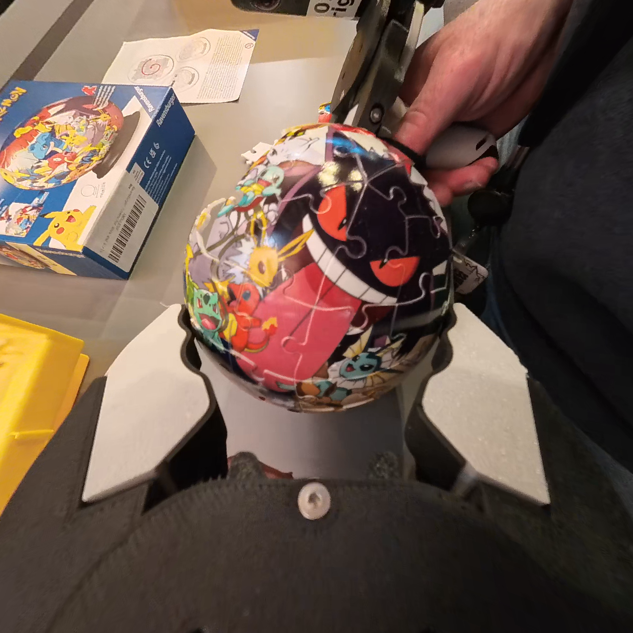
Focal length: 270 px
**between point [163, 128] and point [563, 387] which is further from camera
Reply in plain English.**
Point [163, 128] sits farther back.

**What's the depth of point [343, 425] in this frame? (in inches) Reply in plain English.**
The depth is 7.2 inches.

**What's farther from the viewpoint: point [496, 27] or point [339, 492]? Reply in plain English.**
Farther: point [496, 27]

